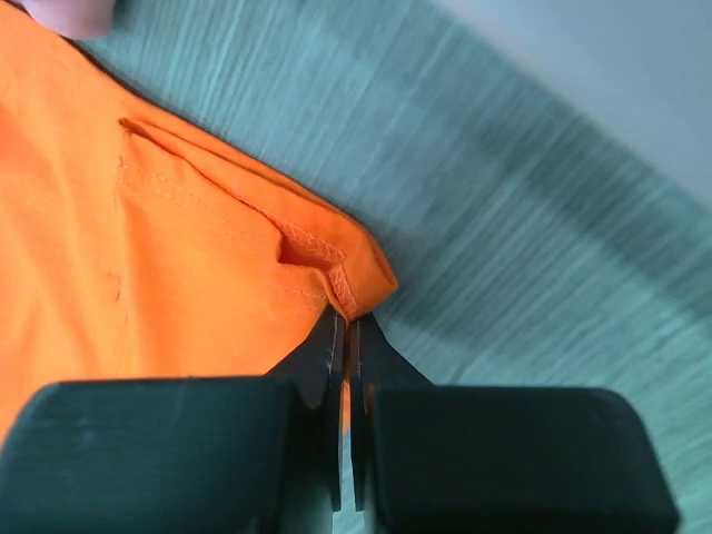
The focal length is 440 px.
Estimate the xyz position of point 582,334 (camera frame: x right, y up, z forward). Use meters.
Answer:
(0.066, -0.020, 0.127)

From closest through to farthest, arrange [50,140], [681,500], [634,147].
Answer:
[634,147] < [681,500] < [50,140]

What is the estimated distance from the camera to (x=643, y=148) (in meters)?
0.106

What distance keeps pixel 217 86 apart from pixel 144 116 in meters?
0.039

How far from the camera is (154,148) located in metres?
0.173

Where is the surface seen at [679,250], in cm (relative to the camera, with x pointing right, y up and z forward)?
(8.2, 0.4, 11.0)

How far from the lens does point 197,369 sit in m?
0.195

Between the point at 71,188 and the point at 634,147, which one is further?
the point at 71,188

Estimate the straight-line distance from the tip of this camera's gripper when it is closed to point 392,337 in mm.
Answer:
18

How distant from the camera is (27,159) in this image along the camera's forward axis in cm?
21.4

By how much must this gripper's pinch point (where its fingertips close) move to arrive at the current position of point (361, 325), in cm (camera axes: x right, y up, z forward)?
(0.4, 0.1, -2.6)

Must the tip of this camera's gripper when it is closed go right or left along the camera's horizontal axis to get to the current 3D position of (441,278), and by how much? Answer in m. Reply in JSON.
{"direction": "right", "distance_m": 0.030}

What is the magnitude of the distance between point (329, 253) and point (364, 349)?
5.5cm

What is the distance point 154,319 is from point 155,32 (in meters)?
0.117

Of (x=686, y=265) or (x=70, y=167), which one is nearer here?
(x=686, y=265)

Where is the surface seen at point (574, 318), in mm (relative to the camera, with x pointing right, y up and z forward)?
(63, -15, 126)

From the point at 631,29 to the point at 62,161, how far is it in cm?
22.6

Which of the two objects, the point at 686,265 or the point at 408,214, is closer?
the point at 686,265

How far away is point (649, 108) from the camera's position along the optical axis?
104 mm

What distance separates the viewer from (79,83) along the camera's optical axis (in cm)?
18.2

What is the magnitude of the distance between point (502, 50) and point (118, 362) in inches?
8.76

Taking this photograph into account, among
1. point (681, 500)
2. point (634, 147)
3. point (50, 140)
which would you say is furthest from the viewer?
point (50, 140)

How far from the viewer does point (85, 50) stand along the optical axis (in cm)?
17.8

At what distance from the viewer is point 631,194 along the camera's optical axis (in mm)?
111

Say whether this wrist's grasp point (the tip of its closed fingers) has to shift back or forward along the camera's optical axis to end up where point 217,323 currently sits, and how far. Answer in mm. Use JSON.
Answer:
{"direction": "forward", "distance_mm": 35}

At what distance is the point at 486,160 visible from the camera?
0.404 feet

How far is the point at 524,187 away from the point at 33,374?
0.300m
